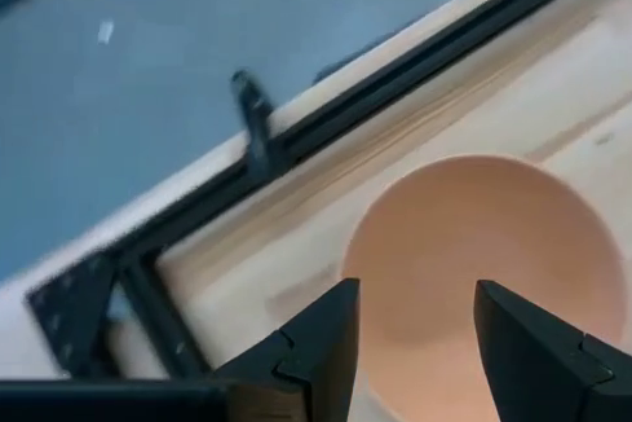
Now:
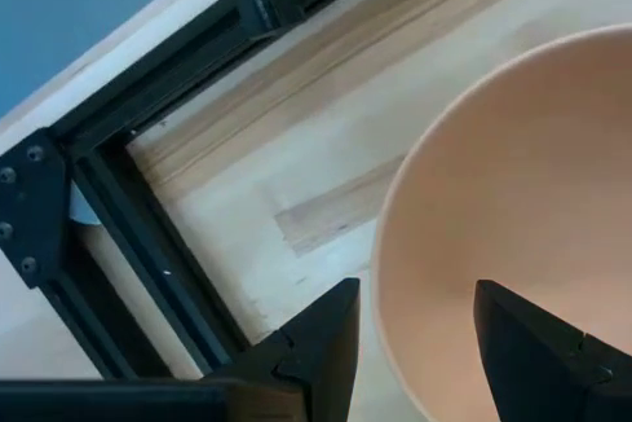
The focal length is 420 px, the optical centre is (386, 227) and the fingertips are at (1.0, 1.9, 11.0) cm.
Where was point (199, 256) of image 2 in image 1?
[205, 341]
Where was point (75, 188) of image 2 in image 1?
[117, 290]
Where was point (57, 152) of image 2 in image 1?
[109, 263]
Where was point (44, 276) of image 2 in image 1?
[78, 359]
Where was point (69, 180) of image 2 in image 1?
[113, 283]
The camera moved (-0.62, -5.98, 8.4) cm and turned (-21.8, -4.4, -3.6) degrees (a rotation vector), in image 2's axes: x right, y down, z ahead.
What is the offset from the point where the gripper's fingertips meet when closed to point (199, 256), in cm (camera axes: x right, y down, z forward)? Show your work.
In image 1: (205, 341)
Lens distortion: small
Corrected for the turn = (205, 341) rotated by (21.8, 4.4, 3.6) degrees = (245, 167)
Parallax in y = 167 − 256 = -89 px
Pixels from centre = 167 − 227 = -60 px
Depth = (focal length × move down − pixels from centre × move ahead) ÷ parallax = (420 × (-5.98) − (-60) × 8.4) ÷ (-89) = (-2511.6 − (-504)) ÷ (-89) = -2007.6 ÷ (-89) = 22.6 cm
Right of the camera = (x − centre x) × depth ÷ focal length = (199 − 386) × 22.6 ÷ 420 = -10.1 cm
Down from the camera = (y − centre y) × depth ÷ focal length = (256 − 227) × 22.6 ÷ 420 = 1.6 cm
Offset = (right, down, depth) − fingertips = (-10.1, 1.6, 22.6) − (1.0, 1.9, 11.0) = (-11.1, -0.3, 11.6) cm
Between the fingers? no
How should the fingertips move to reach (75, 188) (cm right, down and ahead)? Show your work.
In image 1: (117, 290)
Lens distortion: small
Corrected for the turn = (117, 290) rotated by (21.8, 4.4, 3.6) degrees = (157, 113)
Parallax in x = 157 − 75 = 82 px
Pixels from centre = 157 − 386 = -229 px
Depth = (focal length × move right − pixels from centre × move ahead) ÷ parallax = (420 × (-0.62) − (-229) × 8.4) ÷ 82 = (-260.4 − (-1923.6)) ÷ 82 = 1663.2 ÷ 82 = 20.3 cm
Right of the camera ≈ -15.3 cm
Down from the camera ≈ -1.9 cm
Offset = (right, down, depth) − fingertips = (-15.3, -1.9, 20.3) − (1.0, 1.9, 11.0) = (-16.3, -3.8, 9.3) cm
Between the fingers? no
